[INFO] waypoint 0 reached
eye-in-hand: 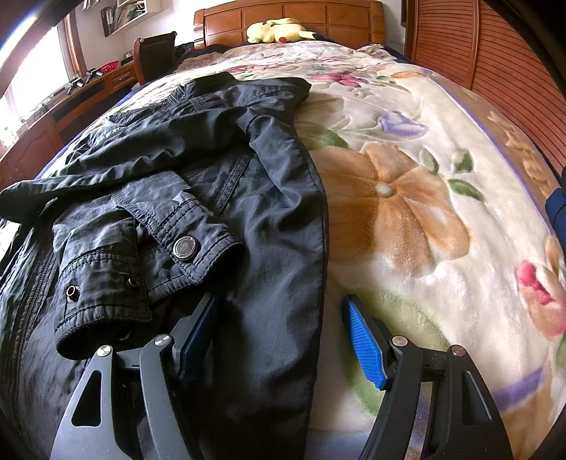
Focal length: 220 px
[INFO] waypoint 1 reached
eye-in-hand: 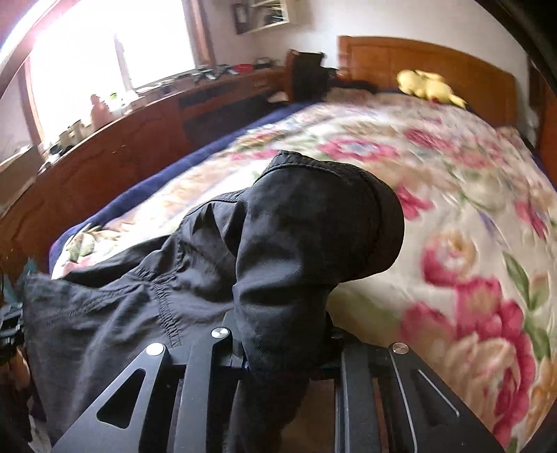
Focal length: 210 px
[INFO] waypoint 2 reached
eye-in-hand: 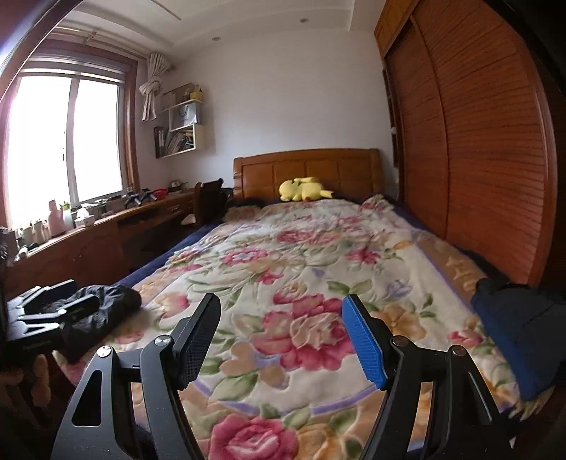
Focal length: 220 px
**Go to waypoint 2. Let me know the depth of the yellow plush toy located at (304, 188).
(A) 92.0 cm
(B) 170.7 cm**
B

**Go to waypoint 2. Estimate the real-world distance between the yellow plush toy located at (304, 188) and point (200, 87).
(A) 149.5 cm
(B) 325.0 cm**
A

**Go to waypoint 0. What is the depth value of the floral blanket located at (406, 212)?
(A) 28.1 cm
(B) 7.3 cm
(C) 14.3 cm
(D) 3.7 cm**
C

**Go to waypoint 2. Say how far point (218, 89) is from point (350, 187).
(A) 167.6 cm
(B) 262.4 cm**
A

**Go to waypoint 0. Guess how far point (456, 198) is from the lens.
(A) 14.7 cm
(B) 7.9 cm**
A

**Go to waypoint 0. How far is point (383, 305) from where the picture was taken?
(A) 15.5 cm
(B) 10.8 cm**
B

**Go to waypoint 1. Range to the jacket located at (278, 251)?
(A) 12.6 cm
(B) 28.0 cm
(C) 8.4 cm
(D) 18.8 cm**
C

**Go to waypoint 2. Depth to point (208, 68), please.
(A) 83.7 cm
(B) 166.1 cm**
B

